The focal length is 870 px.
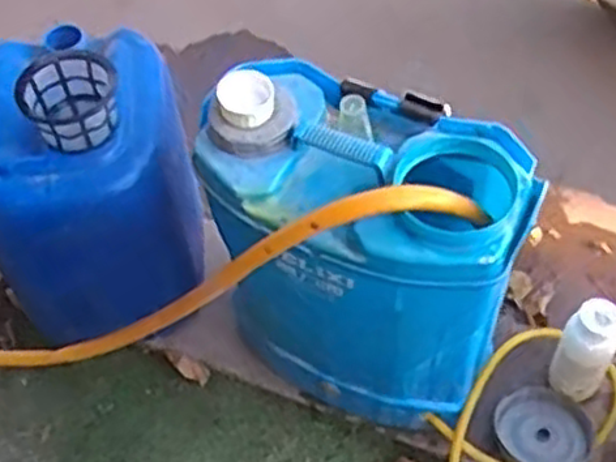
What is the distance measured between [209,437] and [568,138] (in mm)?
1298

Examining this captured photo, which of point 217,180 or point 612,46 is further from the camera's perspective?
point 612,46

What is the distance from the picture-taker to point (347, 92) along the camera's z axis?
3.120 feet

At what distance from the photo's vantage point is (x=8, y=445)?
1.36m

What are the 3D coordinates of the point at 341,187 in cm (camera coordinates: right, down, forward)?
(3.6, -4.7, 93.1)

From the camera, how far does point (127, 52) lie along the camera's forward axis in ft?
3.81

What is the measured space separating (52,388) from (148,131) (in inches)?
20.72

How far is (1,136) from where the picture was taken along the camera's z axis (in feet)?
3.49

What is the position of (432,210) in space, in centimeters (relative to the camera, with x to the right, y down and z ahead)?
(12.7, -2.1, 88.1)

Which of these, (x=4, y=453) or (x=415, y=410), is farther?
(x=4, y=453)

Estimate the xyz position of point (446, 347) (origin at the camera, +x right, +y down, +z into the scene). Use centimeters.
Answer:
(16.4, 13.8, 102.1)

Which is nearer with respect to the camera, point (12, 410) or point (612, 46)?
point (12, 410)

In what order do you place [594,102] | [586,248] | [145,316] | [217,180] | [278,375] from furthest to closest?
[594,102] → [586,248] → [278,375] → [145,316] → [217,180]

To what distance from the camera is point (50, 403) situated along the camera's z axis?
1.39m

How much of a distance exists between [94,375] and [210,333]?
0.655 ft

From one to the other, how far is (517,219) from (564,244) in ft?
3.59

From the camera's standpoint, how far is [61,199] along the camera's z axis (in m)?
1.02

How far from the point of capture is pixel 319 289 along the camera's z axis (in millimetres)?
976

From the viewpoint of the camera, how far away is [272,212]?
0.93 m

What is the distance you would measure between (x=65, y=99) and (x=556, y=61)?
1.53m

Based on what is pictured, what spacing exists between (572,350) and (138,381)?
653mm

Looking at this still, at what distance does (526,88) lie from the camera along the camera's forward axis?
2.22 m

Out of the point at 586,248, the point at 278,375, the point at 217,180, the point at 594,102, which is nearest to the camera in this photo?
the point at 217,180
